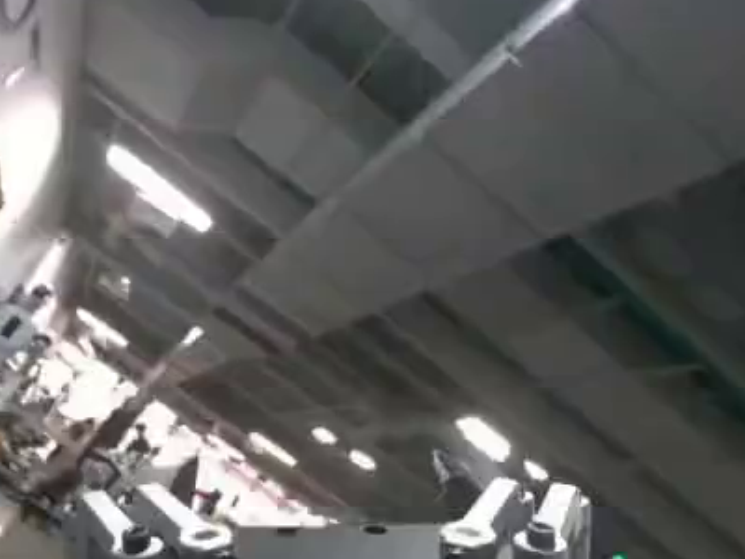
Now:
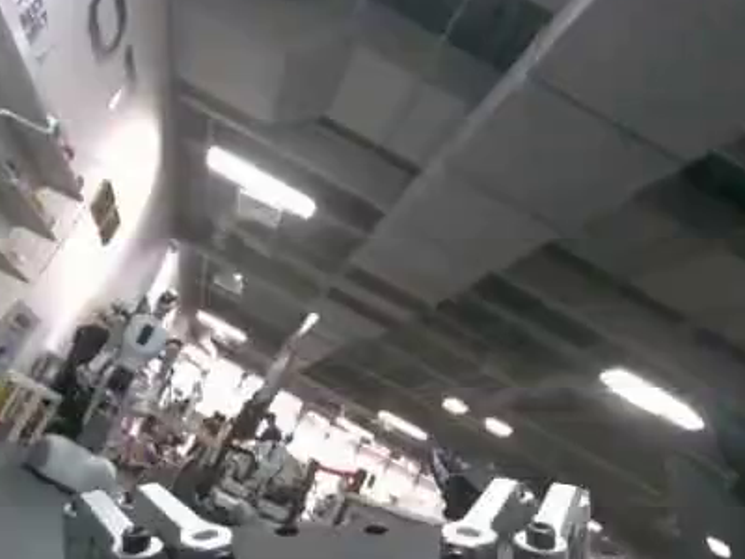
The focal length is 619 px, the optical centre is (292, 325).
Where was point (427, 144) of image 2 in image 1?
[326, 180]
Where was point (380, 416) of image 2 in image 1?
[252, 438]
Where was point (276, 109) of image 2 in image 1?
[184, 118]
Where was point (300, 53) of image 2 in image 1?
[215, 69]
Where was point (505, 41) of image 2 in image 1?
[407, 98]
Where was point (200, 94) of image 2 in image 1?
[108, 88]
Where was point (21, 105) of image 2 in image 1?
out of view
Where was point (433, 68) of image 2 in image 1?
[339, 109]
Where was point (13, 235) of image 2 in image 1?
out of view
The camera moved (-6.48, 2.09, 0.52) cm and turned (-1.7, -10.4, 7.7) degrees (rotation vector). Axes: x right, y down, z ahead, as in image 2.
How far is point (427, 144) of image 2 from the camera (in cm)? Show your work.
Same point in image 1: (326, 180)
Lens distortion: small
With the camera's turn undone = (326, 180) rotated by (1.7, 10.4, -7.7) degrees = (420, 146)
Parallax in x = 420 - 427 = -7 px, too small to triangulate
Estimated depth: about 482.4 cm
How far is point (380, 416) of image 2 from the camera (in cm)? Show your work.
Same point in image 1: (252, 438)
Lens distortion: small
With the camera's turn undone = (252, 438) rotated by (1.7, 10.4, -7.7) degrees = (379, 417)
Parallax in x = 379 - 380 = -1 px, too small to triangulate
Estimated depth: about 790.1 cm
